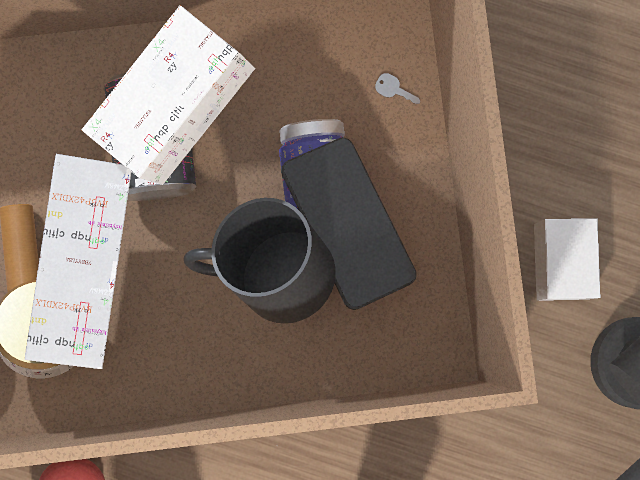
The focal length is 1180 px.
* **depth of the key:** 45 inches
